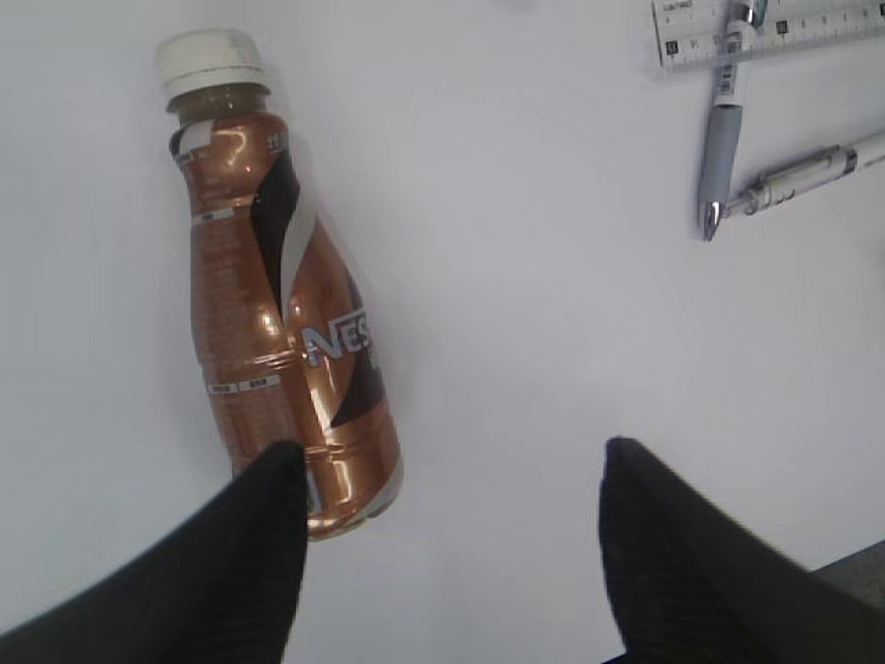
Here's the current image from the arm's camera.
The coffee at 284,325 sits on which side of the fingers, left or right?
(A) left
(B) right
A

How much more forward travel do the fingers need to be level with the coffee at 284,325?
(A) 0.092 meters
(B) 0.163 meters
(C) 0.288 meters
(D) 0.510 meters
A

